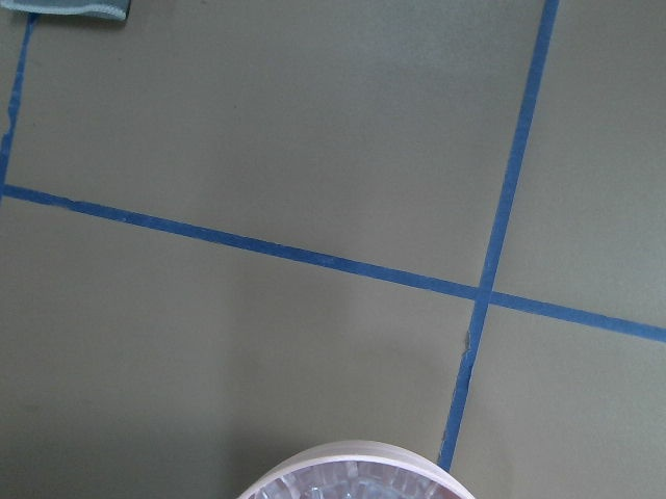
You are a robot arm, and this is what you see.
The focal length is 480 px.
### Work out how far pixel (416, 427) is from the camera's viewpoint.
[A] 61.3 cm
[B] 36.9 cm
[B]

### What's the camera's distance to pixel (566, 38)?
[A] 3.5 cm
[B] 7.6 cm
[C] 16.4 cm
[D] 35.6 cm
[D]

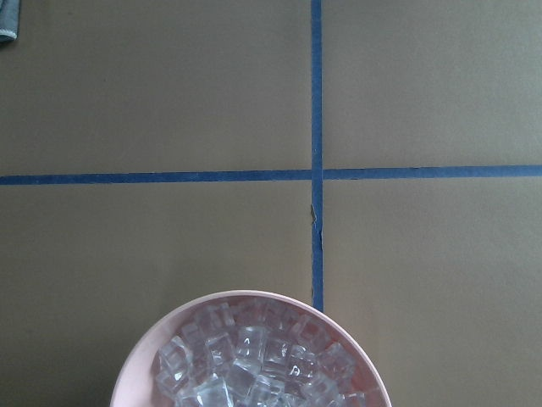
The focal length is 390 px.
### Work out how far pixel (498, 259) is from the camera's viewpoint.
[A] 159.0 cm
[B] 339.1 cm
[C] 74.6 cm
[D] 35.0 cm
[D]

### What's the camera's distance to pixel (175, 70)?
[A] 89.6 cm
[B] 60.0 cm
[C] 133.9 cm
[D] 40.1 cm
[D]

